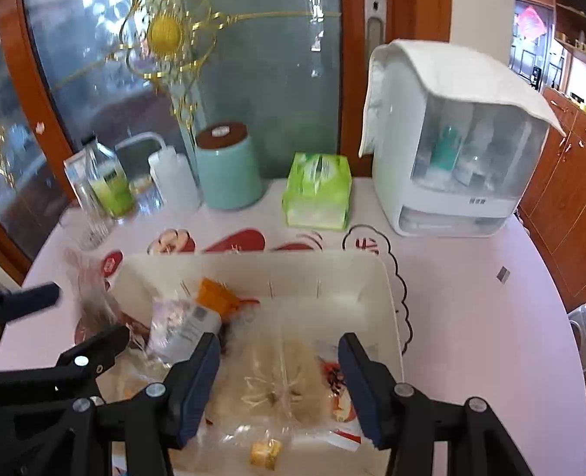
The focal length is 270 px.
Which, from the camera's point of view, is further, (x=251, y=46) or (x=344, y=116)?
(x=344, y=116)

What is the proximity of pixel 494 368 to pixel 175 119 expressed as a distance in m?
0.682

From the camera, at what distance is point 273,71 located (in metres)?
0.410

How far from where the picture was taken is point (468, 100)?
0.219 m

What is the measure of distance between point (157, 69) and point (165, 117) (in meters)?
0.106

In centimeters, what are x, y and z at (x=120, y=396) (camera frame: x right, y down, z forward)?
(-20.0, 17.8, 21.7)

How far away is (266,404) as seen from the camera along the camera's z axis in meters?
0.212

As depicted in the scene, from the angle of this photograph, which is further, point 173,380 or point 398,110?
point 398,110

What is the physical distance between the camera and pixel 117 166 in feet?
1.363

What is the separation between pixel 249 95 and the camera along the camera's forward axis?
44.2 centimetres

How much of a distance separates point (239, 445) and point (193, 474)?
64 mm

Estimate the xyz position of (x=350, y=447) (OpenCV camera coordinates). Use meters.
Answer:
(0.063, 0.209, 0.203)

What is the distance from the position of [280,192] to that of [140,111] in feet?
1.091

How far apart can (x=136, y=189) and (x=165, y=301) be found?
26.3 centimetres

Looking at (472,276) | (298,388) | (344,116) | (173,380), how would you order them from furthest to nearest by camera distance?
1. (344,116)
2. (472,276)
3. (298,388)
4. (173,380)

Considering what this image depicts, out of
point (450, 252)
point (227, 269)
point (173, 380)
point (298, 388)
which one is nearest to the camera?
point (173, 380)

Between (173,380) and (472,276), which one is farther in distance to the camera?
(472,276)

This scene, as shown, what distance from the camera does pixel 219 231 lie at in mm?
438

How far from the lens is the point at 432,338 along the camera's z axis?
295 mm

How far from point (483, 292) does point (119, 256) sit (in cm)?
62.6

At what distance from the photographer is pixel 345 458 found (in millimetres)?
202

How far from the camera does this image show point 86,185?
0.417 m

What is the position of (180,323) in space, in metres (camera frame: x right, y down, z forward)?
(-0.123, 0.092, 0.261)
